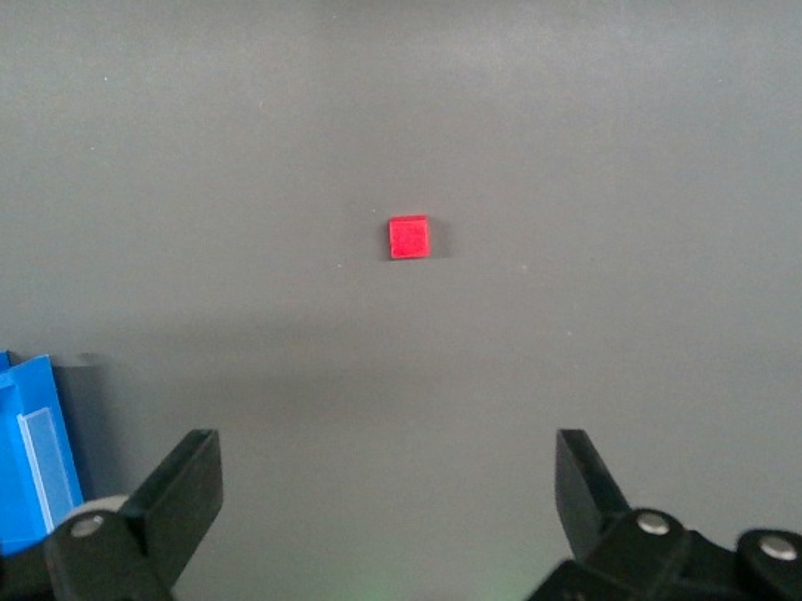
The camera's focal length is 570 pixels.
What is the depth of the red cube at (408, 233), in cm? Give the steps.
True span ≈ 4.1 cm
Edge pixels: (407, 215), (410, 256)
Span in the image = sqrt((410 - 407)^2 + (256 - 215)^2) = 41 px
Depth = focal length * true span / span in the image = 570 * 4.1 / 41 = 57.0 cm
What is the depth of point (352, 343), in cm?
60.6
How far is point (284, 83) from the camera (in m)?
0.559
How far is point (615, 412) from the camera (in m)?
0.617
